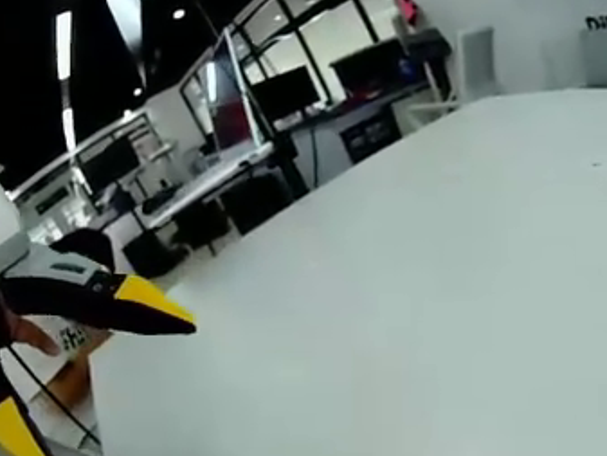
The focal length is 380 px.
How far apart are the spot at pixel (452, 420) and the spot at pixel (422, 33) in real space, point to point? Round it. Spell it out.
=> Two hundred forty-seven centimetres.
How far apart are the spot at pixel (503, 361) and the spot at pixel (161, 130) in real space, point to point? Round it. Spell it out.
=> Four hundred ninety-four centimetres.
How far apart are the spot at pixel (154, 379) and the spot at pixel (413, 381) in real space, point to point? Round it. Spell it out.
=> Twenty-six centimetres.
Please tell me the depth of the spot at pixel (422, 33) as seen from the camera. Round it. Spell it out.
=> Two hundred thirteen centimetres.
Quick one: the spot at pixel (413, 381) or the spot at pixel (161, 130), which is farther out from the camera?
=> The spot at pixel (161, 130).
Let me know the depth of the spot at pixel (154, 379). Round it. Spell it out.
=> Thirty-five centimetres.
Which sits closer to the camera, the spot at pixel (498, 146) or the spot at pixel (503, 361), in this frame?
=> The spot at pixel (503, 361).
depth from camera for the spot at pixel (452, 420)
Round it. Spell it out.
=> Seventeen centimetres.
